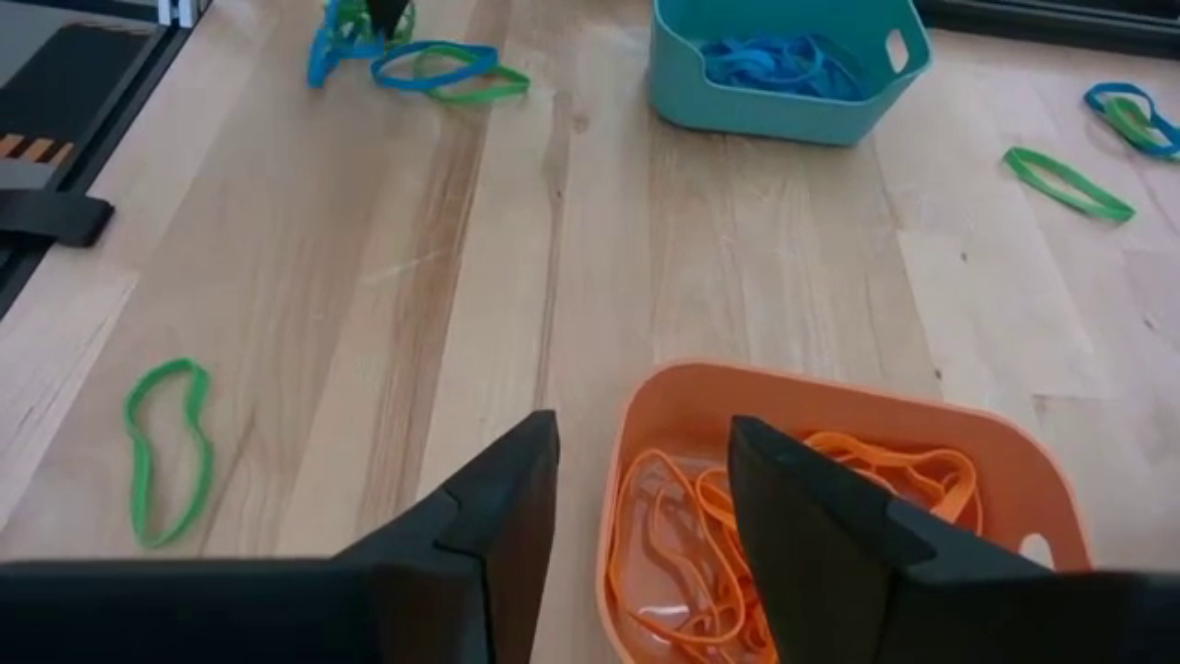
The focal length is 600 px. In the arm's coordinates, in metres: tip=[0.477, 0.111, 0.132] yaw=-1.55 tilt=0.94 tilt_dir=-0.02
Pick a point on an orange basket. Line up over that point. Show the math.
Orange basket: pixel (697, 393)
Spot straight below the gripper: (613, 545)
Offset right in the picture ≈ 0.032 m
Offset up in the picture ≈ 0.057 m
Picture right, in the arm's axes = (cos(yaw), sin(yaw)) = (cos(-1.55), sin(-1.55)) = (0.021, -1.000)
Picture up, in the arm's axes = (-sin(yaw), cos(yaw)) = (1.000, 0.021)
Move = offset right × picture right + offset up × picture up = 0.032 × (0.021, -1.000) + 0.057 × (1.000, 0.021) = (0.058, -0.031) m
Target = tip + move = (0.477, 0.111) + (0.058, -0.031) = (0.535, 0.080) m
Distance to move = √(0.058² + (-0.031)²) = 0.066 m
Lined up before moving (within 0.02 m)? 0.066 ≥ 0.02, so no
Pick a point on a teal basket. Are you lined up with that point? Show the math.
Teal basket: pixel (867, 28)
Spot straight below the gripper: (613, 545)
Offset right in the picture ≈ 0.166 m
Offset up in the picture ≈ 0.322 m
Picture right, in the arm's axes = (cos(yaw), sin(yaw)) = (cos(-1.55), sin(-1.55)) = (0.021, -1.000)
Picture up, in the arm's axes = (-sin(yaw), cos(yaw)) = (1.000, 0.021)
Move = offset right × picture right + offset up × picture up = 0.166 × (0.021, -1.000) + 0.322 × (1.000, 0.021) = (0.325, -0.159) m
Target = tip + move = (0.477, 0.111) + (0.325, -0.159) = (0.802, -0.048) m
Distance to move = √(0.325² + (-0.159)²) = 0.362 m
Lined up (within 0.02 m)? 0.362 ≥ 0.02, so no
